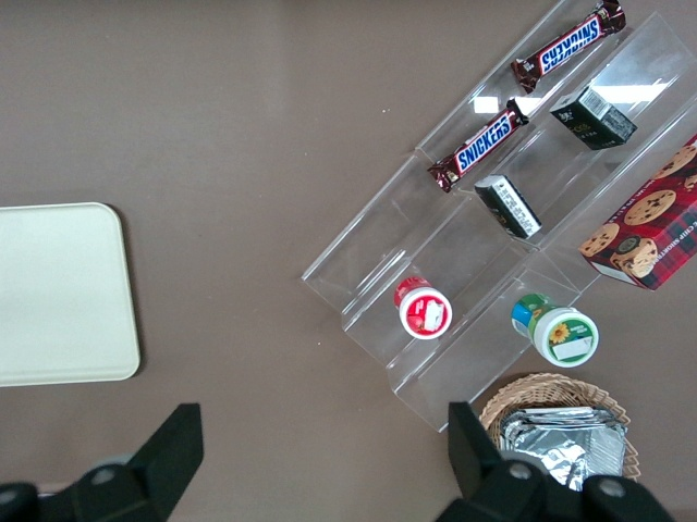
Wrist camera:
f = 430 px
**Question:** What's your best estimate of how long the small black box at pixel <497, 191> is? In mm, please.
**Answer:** 78

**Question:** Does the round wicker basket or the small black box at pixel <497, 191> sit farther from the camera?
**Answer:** round wicker basket

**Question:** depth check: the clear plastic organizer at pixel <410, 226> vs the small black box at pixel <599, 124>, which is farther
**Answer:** clear plastic organizer

